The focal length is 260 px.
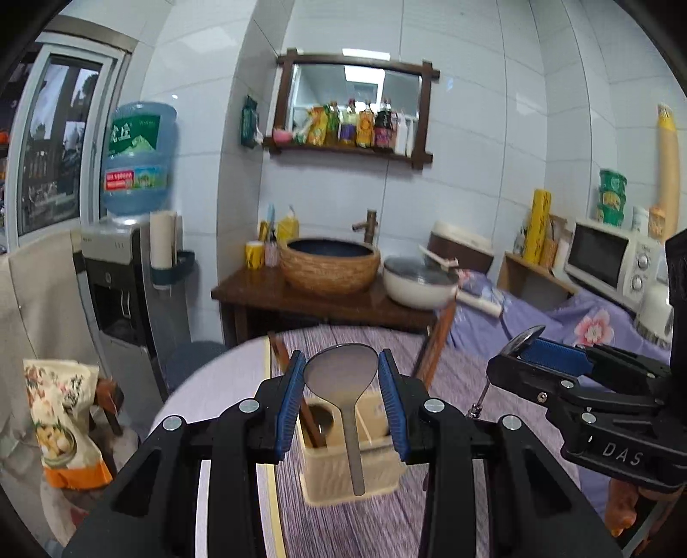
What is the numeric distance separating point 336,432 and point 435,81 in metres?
1.416

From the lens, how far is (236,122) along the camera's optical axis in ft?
2.552

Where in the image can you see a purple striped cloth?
(365,524)

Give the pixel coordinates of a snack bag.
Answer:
(65, 424)

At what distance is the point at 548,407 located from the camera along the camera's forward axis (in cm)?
8.5

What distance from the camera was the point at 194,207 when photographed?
2.668 feet

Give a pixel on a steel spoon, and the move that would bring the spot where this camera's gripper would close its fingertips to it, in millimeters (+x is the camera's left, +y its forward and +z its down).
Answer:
(341, 373), offset (1, -11, 5)

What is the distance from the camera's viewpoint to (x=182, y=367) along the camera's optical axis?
0.800 metres

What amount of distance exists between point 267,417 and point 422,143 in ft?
4.071

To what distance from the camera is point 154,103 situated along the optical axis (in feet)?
1.672

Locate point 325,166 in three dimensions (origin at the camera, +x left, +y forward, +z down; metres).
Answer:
(0.081, 1.122, -0.562)

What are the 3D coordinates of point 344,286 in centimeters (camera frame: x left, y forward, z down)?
(-0.4, 88.4, -0.9)

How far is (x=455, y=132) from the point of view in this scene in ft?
3.345

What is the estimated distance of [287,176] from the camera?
1144mm

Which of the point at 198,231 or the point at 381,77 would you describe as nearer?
the point at 198,231

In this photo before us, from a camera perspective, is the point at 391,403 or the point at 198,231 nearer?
the point at 391,403

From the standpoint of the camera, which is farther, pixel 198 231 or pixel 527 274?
pixel 527 274

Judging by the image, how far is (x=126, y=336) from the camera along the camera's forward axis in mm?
714

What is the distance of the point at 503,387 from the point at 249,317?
92.4 centimetres

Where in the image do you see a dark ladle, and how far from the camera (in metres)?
[320,419], 0.259 metres

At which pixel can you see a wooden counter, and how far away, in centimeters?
(326,300), 88.3 centimeters

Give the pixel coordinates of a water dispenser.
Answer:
(124, 274)

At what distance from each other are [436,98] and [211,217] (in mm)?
1135
